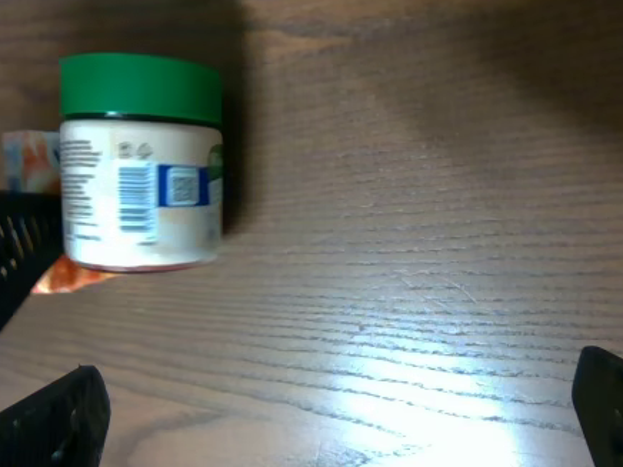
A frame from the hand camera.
- Tell me the distance from the viewpoint to point column 40, row 144.
[A] 21.2 centimeters [B] 43.4 centimeters [C] 88.7 centimeters
- [A] 21.2 centimeters
- the depth at point column 222, row 197?
[A] 10.6 centimeters [B] 21.5 centimeters
- [B] 21.5 centimeters
- Tell me how far into the scene point column 479, row 300 sits, measured from the camera.
[A] 96.8 centimeters [B] 33.1 centimeters [C] 19.3 centimeters [D] 56.6 centimeters
- [C] 19.3 centimeters
